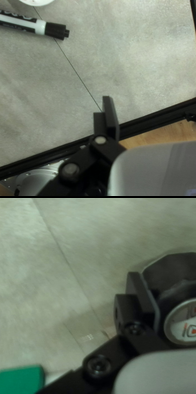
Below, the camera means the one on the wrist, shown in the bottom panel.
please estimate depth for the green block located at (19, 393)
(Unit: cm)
It's 22.6 centimetres away.
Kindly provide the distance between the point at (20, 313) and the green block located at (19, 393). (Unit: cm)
Roughly 6.5 centimetres in a straight line.
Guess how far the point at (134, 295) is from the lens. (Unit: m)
It's roughly 0.145 metres from the lens.
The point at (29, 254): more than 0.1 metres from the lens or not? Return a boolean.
True
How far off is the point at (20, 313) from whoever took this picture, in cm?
Estimated at 21.0 centimetres.
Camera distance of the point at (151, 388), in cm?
About 7.4 centimetres.
